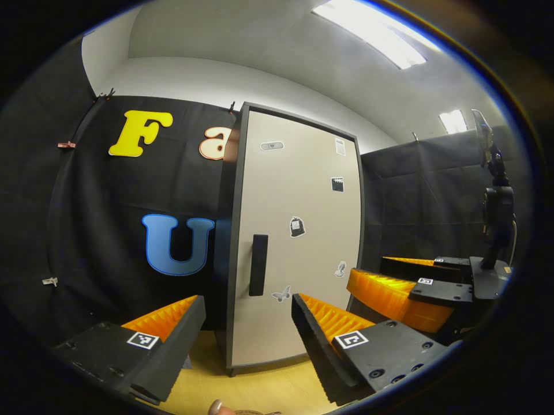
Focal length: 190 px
Input: I'd like the distance from the camera to the surface at (139, 193).
Output: 24.9 inches
Input: Report the depth value at the surface at (287, 76).
Output: 62.9 inches
Input: Need the closer of the surface at (279, 83) and the surface at (359, 196) to the camera.
Output: the surface at (359, 196)
Input: please estimate depth for the surface at (287, 135)
Output: 17.6 inches
Input: Which object, the surface at (242, 119) or the surface at (142, 241), has more distance to the camera?
Output: the surface at (142, 241)
